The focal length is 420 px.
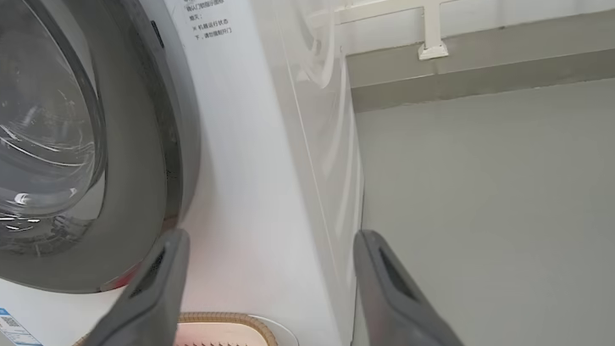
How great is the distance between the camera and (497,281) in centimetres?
62.5

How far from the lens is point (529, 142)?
0.873 meters

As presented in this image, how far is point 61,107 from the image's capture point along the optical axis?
403mm

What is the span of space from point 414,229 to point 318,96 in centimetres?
36.4

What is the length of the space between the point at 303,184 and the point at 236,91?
110 millimetres

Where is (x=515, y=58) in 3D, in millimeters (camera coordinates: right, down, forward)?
(492, -272, 1042)

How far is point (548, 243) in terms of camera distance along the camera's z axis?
662mm

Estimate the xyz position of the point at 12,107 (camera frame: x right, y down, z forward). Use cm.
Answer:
(-32.7, -7.3, 42.1)

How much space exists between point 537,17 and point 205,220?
1150 millimetres

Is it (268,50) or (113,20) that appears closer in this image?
(113,20)

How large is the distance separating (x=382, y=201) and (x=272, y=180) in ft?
1.601

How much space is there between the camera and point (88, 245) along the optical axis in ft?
1.360

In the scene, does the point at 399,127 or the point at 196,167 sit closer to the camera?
the point at 196,167

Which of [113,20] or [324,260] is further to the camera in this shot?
[324,260]

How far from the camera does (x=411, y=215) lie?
773 millimetres

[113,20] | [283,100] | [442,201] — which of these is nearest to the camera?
[113,20]

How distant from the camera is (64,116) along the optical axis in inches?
16.10

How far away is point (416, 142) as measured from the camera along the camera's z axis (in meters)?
0.966

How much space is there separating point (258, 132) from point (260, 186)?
0.185ft

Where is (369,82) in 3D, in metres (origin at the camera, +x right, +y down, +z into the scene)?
(0.156, -0.229, 1.079)

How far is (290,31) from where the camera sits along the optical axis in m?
0.373

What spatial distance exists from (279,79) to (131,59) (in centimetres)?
11.7

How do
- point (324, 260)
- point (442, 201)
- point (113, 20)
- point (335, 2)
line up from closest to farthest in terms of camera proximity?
point (113, 20) < point (324, 260) < point (335, 2) < point (442, 201)
